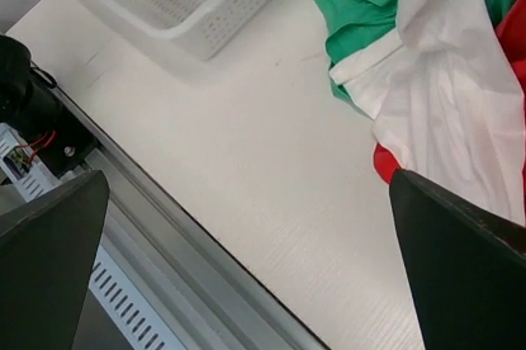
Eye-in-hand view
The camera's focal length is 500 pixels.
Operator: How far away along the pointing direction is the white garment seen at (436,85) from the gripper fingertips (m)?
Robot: 0.223
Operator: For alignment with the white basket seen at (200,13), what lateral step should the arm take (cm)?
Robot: 5.4 to the left
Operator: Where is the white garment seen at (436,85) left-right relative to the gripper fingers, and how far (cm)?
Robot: 16.6 to the right
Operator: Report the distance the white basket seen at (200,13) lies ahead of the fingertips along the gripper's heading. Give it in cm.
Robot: 35.6
